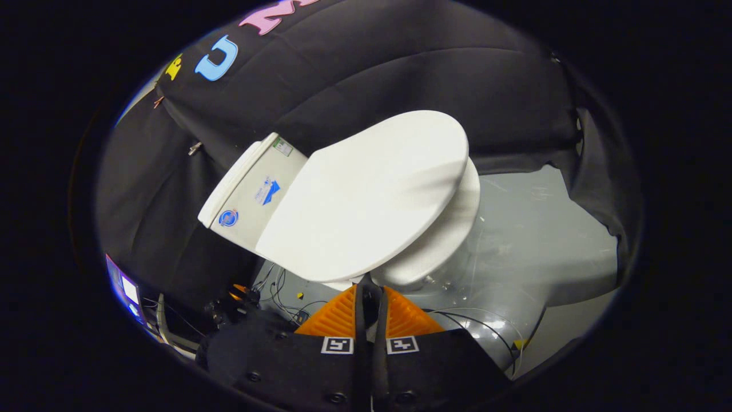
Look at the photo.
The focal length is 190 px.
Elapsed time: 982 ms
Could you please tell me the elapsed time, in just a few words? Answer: 982 ms
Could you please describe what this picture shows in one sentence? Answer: A wide-angle view shows a gripper with orange fingers in front of a white toilet with its lid down, with black fabric draped behind it and a grey floor beneath.
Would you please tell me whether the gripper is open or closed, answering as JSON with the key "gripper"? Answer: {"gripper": "closed"}
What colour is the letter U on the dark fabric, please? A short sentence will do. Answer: The letter U is light blue.
Which object lies further away from the lens, the point at (426, 102) or the tank at (251, 194)? Answer: the point at (426, 102)
